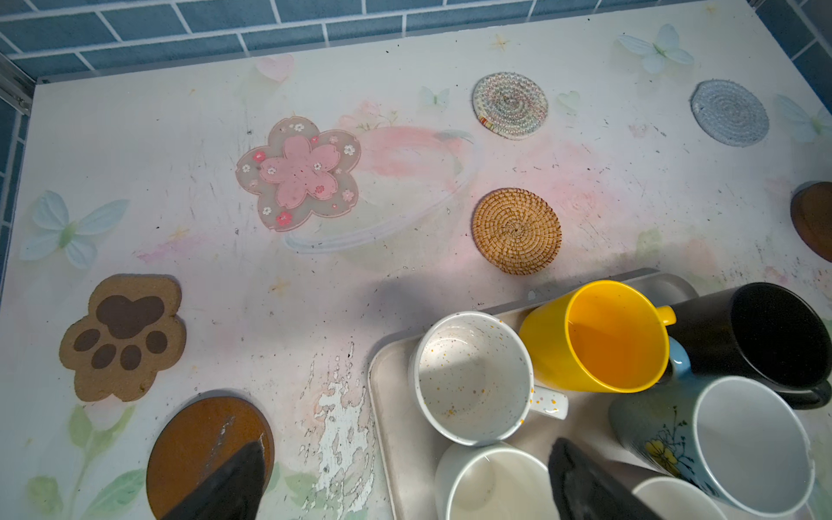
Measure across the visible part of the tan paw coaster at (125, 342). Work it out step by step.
Physical size: about 12.3 cm
Edge pixels: (121, 274), (123, 400)
Size in pixels = sqrt((123 - 121)^2 + (400 - 274)^2) = 126 px
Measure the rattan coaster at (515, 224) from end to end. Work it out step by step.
Physical size: about 10.6 cm
Edge pixels: (479, 204), (554, 257)
Size in pixels = sqrt((554 - 479)^2 + (257 - 204)^2) = 92 px
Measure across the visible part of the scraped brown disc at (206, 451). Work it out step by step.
Physical size: about 11.4 cm
Edge pixels: (147, 468), (271, 434)
Size in pixels = sqrt((271 - 147)^2 + (468 - 434)^2) = 129 px
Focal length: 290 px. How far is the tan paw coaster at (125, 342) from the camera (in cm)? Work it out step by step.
Depth = focal length * physical size / size in pixels = 290 * 12.3 / 126 = 28.3 cm
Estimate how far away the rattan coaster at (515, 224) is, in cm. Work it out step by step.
Depth = focal length * physical size / size in pixels = 290 * 10.6 / 92 = 33.4 cm
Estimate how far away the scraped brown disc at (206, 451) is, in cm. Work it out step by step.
Depth = focal length * physical size / size in pixels = 290 * 11.4 / 129 = 25.6 cm
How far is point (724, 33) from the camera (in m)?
0.474
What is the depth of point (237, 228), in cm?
34.0
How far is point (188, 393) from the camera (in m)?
0.290
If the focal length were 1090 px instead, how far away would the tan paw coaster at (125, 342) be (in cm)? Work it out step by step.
Depth = focal length * physical size / size in pixels = 1090 * 12.3 / 126 = 106.4 cm
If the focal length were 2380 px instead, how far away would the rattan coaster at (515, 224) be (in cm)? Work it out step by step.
Depth = focal length * physical size / size in pixels = 2380 * 10.6 / 92 = 274.2 cm
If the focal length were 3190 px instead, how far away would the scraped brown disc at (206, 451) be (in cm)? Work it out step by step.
Depth = focal length * physical size / size in pixels = 3190 * 11.4 / 129 = 281.9 cm
